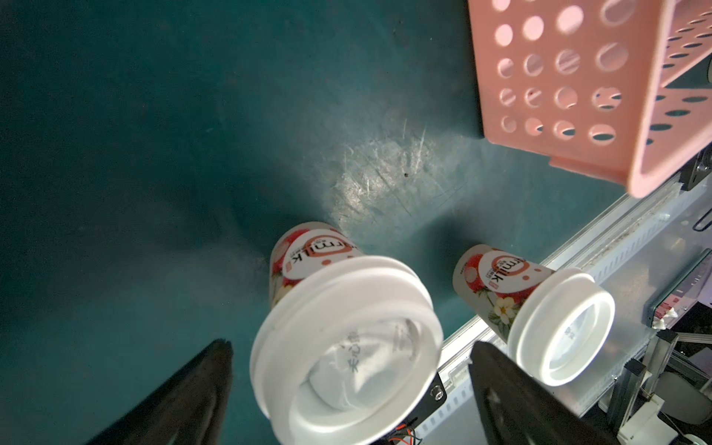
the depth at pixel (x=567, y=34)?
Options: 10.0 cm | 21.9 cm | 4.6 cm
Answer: 10.0 cm
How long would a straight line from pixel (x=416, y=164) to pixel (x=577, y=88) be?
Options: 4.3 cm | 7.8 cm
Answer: 7.8 cm
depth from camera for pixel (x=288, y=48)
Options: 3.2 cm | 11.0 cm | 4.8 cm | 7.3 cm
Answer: 11.0 cm
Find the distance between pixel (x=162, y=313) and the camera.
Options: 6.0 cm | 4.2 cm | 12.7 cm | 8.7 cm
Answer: 12.7 cm
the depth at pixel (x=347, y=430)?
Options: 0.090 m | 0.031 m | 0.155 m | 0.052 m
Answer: 0.090 m
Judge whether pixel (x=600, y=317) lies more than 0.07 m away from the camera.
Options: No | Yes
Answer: Yes
